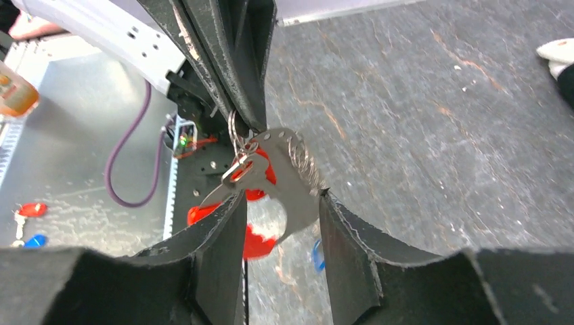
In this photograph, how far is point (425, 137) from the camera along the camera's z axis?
45.6 cm

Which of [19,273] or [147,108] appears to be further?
[147,108]

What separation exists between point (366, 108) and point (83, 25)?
1.354 ft

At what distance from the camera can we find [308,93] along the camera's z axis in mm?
526

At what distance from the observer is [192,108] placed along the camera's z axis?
1.323 feet

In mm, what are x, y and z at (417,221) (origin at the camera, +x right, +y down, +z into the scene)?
(183, 81, 404)

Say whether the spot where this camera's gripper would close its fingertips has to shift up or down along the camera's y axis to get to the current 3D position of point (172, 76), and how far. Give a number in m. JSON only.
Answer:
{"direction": "up", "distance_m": 0.130}

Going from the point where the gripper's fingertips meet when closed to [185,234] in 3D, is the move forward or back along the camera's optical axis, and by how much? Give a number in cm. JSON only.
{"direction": "back", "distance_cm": 6.0}

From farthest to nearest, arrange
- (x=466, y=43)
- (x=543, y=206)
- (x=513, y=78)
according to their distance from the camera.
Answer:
(x=466, y=43) > (x=513, y=78) > (x=543, y=206)

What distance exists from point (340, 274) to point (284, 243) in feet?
1.121

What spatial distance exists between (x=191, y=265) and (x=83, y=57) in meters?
0.792

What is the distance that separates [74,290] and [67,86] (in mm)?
770

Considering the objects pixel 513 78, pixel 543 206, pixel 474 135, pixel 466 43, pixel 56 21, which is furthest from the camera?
pixel 466 43

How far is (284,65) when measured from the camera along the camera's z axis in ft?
1.849

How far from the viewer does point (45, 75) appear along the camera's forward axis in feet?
2.148

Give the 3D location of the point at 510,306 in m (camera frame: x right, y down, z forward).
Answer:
(0.023, 0.015, 0.030)

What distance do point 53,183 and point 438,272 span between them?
0.654 metres

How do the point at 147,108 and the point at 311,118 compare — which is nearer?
the point at 311,118

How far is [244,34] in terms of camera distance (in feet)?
0.487

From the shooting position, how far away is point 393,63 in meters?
0.528

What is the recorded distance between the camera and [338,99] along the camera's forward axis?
1.680 feet

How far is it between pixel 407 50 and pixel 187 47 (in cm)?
51.3

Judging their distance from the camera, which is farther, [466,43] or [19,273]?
[466,43]

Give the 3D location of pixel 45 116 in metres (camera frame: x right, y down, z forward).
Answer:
(-0.496, -0.098, 0.600)

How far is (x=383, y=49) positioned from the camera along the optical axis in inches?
21.44

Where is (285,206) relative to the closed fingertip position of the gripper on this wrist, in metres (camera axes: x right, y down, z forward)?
(0.002, 0.008, 0.019)

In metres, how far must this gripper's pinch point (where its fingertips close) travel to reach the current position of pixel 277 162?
0.018
